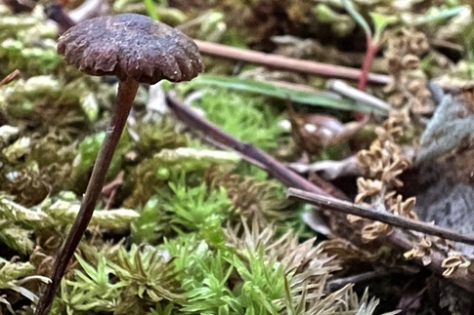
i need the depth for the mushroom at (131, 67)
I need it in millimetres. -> 91
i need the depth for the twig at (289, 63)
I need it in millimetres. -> 157
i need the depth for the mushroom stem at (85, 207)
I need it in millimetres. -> 98
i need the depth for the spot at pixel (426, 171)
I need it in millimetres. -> 123
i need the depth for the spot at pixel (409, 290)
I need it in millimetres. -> 112
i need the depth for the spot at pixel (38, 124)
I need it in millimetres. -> 133
